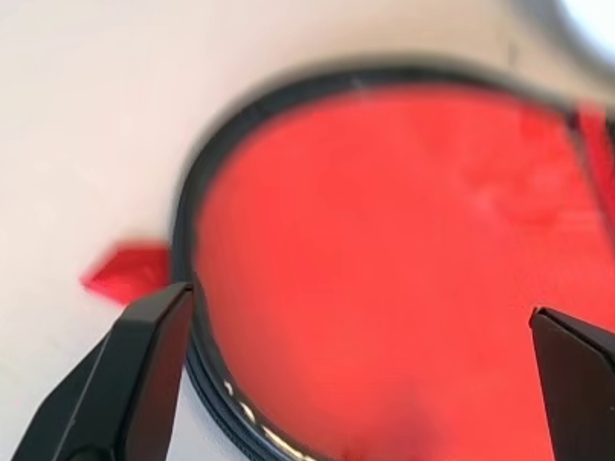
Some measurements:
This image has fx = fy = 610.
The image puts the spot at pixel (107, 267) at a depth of 229 millimetres.
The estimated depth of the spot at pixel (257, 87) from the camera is 279 millimetres.
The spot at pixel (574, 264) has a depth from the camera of 237 millimetres.
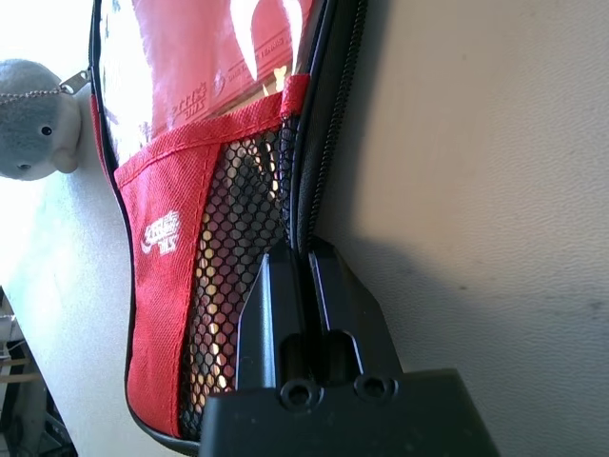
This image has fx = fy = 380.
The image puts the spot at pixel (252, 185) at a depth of 126 millimetres.
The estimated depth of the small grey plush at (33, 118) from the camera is 243 millimetres.
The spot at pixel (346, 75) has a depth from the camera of 114 millimetres.
